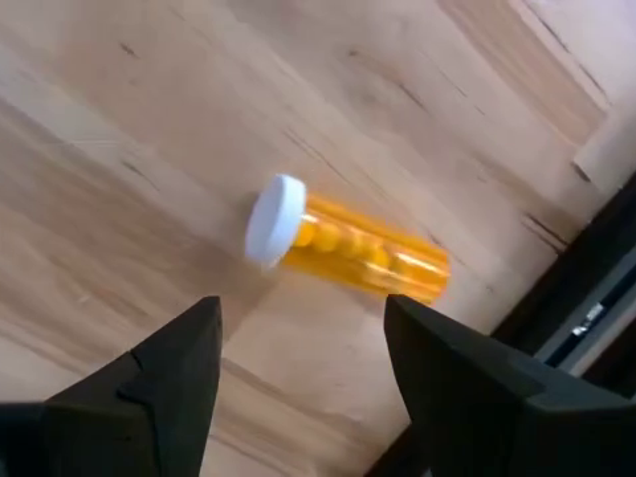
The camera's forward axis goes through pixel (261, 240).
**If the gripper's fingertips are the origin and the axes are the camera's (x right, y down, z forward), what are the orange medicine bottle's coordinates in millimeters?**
[17, -13, 24]

